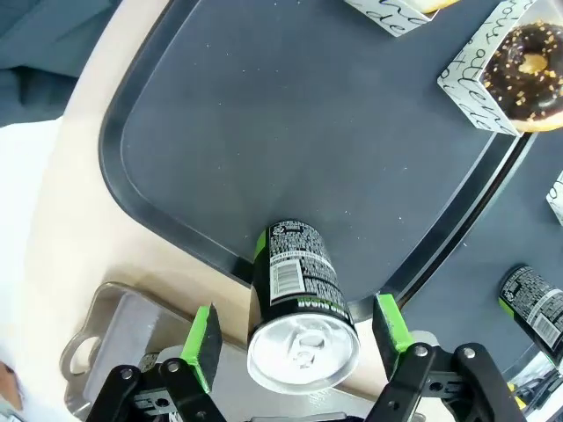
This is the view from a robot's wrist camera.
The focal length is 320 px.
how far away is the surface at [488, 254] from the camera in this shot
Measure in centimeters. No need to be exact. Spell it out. twenty-five centimetres
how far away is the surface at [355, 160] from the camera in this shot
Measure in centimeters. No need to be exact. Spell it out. twenty-two centimetres
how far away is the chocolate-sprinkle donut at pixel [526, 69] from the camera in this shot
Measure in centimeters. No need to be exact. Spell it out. fourteen centimetres
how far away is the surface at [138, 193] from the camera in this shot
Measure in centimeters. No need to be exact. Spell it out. twenty-two centimetres
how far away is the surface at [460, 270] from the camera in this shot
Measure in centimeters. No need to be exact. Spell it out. twenty-six centimetres
